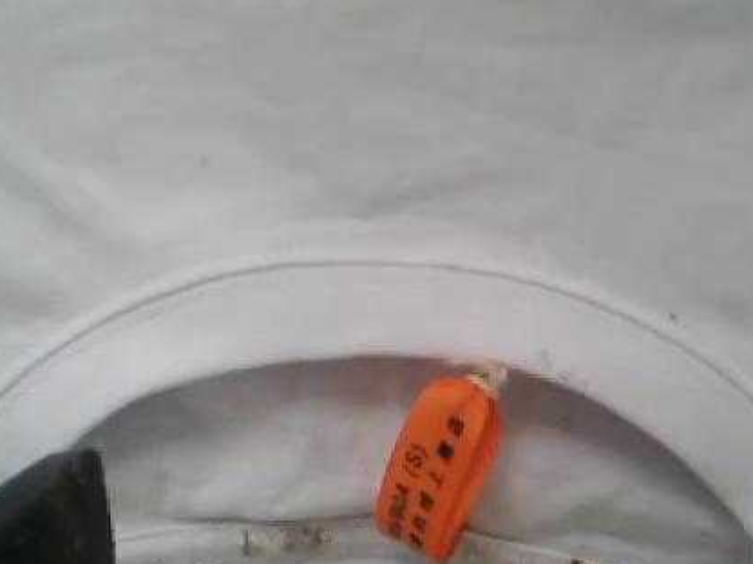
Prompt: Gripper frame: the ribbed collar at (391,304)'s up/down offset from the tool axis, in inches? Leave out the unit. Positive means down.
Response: -0.3

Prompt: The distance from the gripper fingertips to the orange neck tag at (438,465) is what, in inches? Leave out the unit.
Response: 1.3

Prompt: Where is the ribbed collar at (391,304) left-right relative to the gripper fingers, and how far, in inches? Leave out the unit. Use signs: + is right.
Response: -0.3

